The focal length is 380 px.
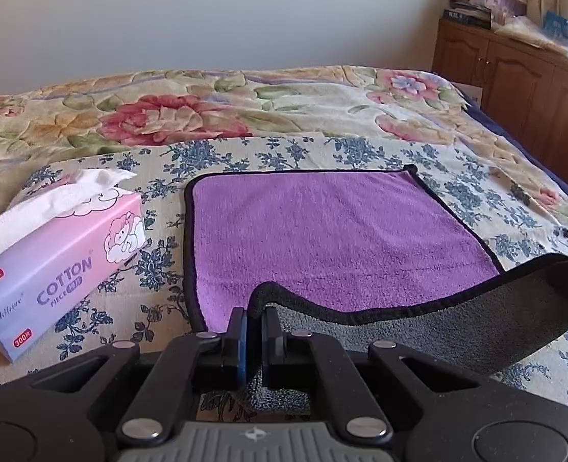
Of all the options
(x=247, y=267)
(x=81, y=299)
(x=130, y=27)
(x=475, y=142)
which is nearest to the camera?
(x=81, y=299)

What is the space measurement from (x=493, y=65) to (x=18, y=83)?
2.003 meters

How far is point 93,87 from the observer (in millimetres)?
717

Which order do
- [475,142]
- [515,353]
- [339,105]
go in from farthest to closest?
[339,105], [475,142], [515,353]

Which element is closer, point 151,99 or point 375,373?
point 375,373

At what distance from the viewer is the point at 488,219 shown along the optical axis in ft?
1.308

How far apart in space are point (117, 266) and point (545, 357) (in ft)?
1.115

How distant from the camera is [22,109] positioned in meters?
0.607

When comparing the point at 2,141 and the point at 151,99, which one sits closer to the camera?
the point at 2,141

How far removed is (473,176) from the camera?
0.497 meters

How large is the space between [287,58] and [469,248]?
1425mm

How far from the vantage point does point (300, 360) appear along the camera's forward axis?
3.89 inches

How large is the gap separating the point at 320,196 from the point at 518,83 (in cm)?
129.2

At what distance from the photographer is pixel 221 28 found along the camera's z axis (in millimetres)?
1380

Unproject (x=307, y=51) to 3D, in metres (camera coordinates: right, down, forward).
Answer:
(0.111, -0.779, 1.525)

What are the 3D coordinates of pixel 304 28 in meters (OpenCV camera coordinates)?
(0.101, -0.863, 1.462)

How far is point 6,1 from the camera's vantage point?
1.015m

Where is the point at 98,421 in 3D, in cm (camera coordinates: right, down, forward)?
(-3.6, 3.8, 6.2)

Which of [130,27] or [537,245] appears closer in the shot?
[537,245]

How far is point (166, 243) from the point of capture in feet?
1.015

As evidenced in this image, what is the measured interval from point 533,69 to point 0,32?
2102 millimetres

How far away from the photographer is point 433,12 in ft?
4.974

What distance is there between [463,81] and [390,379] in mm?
1766
